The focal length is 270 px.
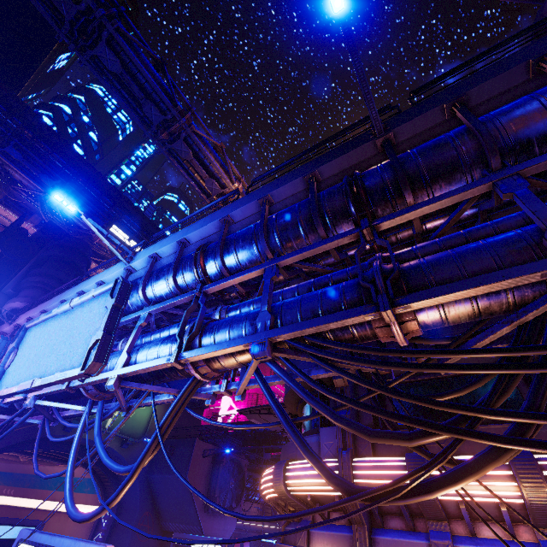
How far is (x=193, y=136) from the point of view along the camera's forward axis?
15.4m

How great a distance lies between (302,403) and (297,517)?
608 cm

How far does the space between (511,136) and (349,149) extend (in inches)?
125

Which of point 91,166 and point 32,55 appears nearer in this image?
point 91,166

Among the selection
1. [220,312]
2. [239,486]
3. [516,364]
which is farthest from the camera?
[239,486]

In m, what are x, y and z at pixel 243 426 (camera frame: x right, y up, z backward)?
(-0.68, -3.44, -6.13)

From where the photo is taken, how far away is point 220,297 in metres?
9.06

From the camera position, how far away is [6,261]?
22484 millimetres

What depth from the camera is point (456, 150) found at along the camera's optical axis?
5.48 metres

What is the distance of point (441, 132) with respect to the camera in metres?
6.52

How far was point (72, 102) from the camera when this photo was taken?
243 feet

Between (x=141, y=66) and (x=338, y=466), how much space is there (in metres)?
18.0

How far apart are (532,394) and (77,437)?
11330 mm

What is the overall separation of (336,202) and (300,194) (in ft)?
5.66

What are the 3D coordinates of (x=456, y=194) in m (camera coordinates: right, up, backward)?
(3.52, 1.52, -5.25)

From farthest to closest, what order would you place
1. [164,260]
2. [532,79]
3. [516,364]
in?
[164,260], [532,79], [516,364]

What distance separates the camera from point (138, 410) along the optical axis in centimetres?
2486

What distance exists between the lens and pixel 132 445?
24047 millimetres

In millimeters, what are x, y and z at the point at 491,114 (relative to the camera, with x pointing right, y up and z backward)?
(4349, 3187, -5469)

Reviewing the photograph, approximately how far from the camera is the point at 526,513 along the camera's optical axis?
5121 mm

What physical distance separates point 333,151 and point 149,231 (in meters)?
50.1

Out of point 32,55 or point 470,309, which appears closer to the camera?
point 470,309

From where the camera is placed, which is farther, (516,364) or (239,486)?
(239,486)
